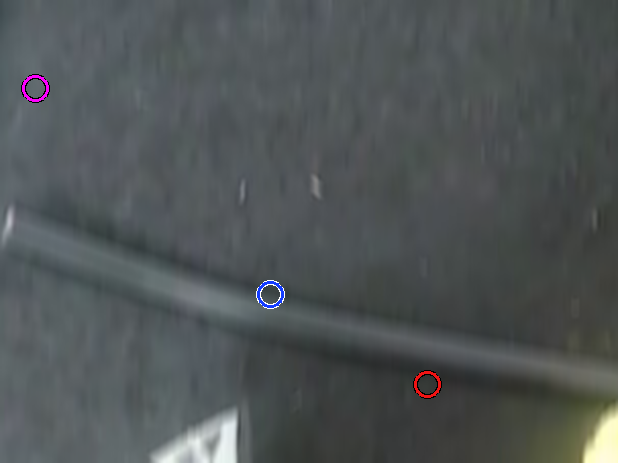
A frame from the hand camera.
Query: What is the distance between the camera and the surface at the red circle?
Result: 137 mm.
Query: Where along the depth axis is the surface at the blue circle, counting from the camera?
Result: 135 mm.
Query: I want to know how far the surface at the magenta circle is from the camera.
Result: 132 mm.
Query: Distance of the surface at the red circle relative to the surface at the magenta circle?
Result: 70 mm.
